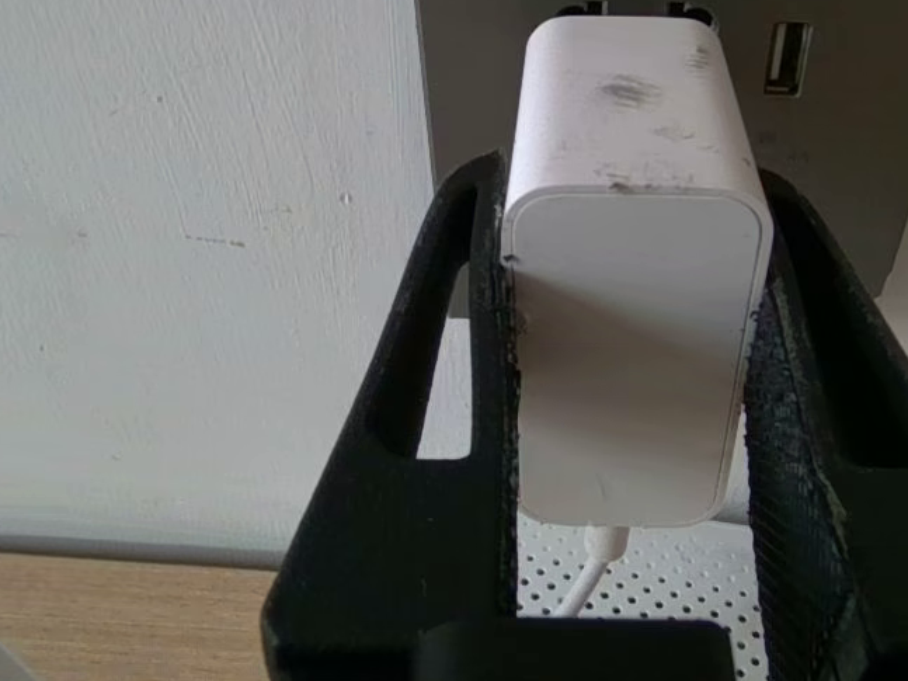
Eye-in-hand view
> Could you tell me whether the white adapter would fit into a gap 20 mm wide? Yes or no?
No.
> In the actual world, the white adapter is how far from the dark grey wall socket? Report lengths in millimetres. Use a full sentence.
The distance of the white adapter from the dark grey wall socket is about 64 mm.
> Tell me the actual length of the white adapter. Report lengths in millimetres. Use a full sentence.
End to end, the white adapter spans about 72 mm.
